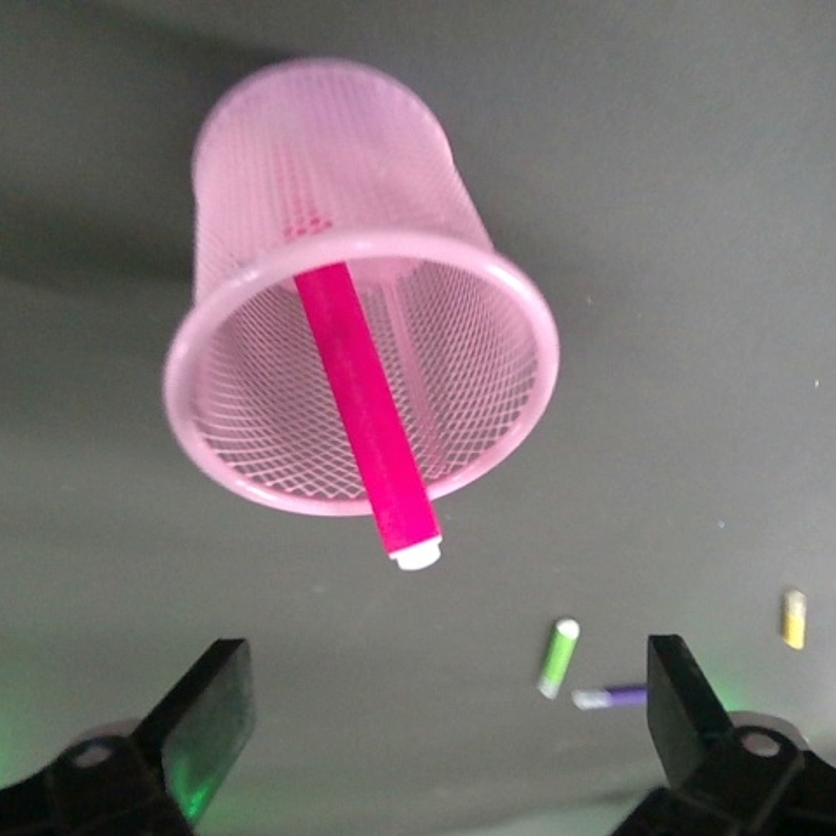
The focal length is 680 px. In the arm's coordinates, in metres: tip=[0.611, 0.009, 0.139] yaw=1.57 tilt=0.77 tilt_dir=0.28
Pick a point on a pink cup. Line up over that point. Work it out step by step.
Pink cup: pixel (324, 166)
Spot straight below the gripper: (368, 327)
Gap right in the image ≈ -0.004 m
Gap up in the image ≈ 0.095 m
Image right, in the arm's axes = (cos(yaw), sin(yaw)) = (cos(1.57), sin(1.57)) = (0.001, 1.000)
Image up, in the arm's axes = (-sin(yaw), cos(yaw)) = (-1.000, 0.001)
Move = gap right × image right + gap up × image up = -0.004 × (0.001, 1.000) + 0.095 × (-1.000, 0.001) = (-0.095, -0.004) m
Target = tip + move = (0.611, 0.009) + (-0.095, -0.004) = (0.516, 0.005) m
Distance to move = √((-0.095)² + (-0.004)²) = 0.095 m
Lined up to begin with (within 0.02 m)? 0.095 ≥ 0.02, so no
